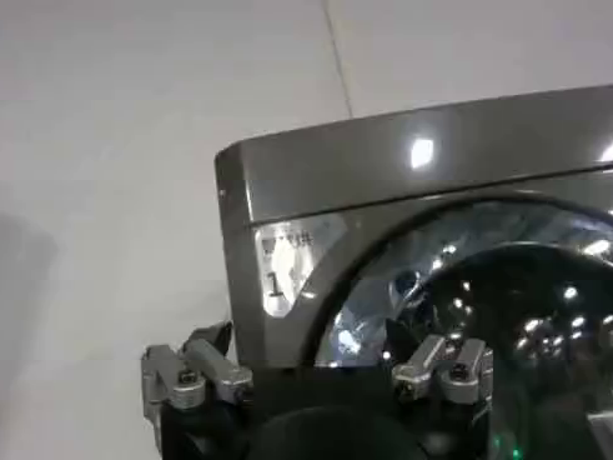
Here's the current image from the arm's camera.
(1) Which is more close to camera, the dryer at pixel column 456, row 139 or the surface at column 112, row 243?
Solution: The dryer at pixel column 456, row 139.
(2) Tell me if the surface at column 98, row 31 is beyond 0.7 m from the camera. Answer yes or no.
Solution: Yes.
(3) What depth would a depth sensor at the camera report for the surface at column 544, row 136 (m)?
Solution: About 0.6 m.
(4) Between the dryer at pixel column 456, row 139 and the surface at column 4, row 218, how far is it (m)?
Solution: About 1.5 m.
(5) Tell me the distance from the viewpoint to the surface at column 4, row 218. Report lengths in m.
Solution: About 1.4 m.
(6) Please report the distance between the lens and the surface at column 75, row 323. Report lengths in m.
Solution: About 1.3 m.
